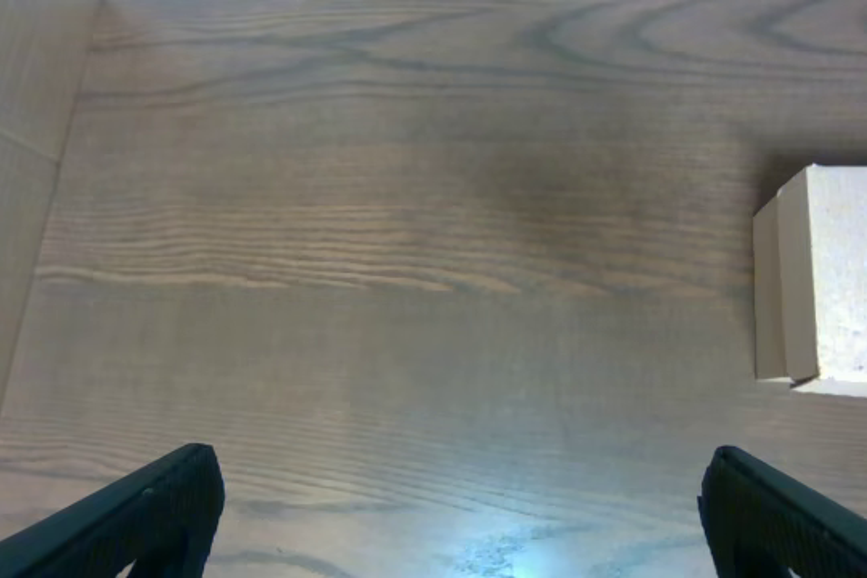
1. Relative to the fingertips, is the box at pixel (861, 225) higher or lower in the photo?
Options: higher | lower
higher
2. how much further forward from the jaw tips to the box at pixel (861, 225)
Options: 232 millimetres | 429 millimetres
232 millimetres
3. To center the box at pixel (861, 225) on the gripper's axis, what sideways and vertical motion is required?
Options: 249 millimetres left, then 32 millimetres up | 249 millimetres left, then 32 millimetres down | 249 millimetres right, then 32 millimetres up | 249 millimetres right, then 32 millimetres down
249 millimetres right, then 32 millimetres down
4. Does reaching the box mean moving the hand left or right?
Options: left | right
right
